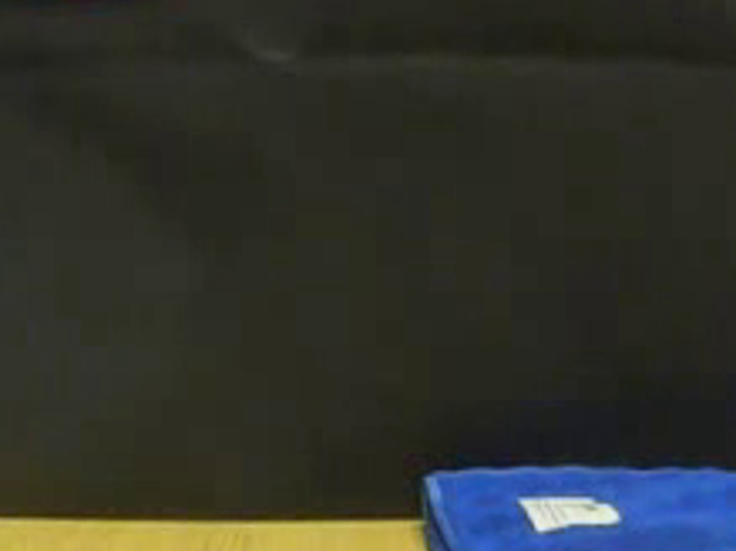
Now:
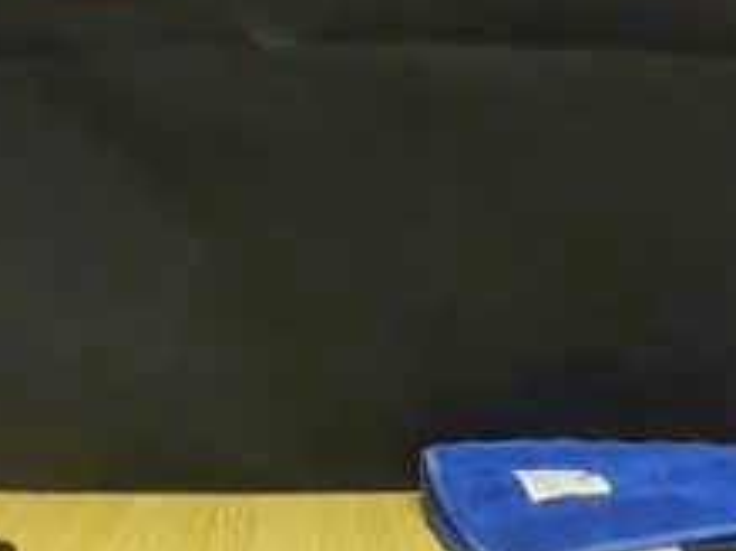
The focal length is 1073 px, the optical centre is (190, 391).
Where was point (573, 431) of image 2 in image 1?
[579, 458]
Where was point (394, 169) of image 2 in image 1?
[396, 185]
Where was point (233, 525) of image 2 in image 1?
out of view
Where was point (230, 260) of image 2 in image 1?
[225, 279]
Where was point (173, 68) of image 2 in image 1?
[166, 81]
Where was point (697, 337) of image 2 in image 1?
[709, 359]
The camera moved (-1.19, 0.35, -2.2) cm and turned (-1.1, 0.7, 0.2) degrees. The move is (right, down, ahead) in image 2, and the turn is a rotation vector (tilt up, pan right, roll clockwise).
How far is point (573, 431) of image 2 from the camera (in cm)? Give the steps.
Same point in image 1: (579, 458)
Lens distortion: too large to triangulate
Depth by eye ≈ 68.2 cm
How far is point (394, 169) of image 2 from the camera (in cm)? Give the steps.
Same point in image 1: (396, 185)
Lens distortion: too large to triangulate
Depth by eye ≈ 65.0 cm
